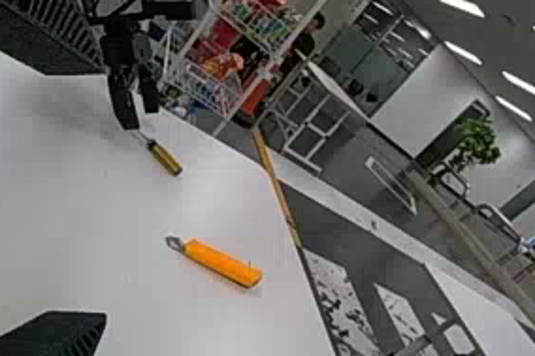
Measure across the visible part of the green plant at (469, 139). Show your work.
Real size ≈ 81.9 cm
Edges: (464, 120), (476, 163)
Size in the image = √((476 − 464)² + (163 − 120)²) = 45 px
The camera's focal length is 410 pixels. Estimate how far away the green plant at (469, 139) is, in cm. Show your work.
Distance from the camera = focal length × real size ÷ size in the image = 410 × 81.9 ÷ 45 = 746.2 cm
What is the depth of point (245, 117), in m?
3.670
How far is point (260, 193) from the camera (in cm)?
88.1
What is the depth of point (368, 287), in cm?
283.0
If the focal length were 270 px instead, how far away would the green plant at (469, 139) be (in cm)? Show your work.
Distance from the camera = focal length × real size ÷ size in the image = 270 × 81.9 ÷ 45 = 491.4 cm
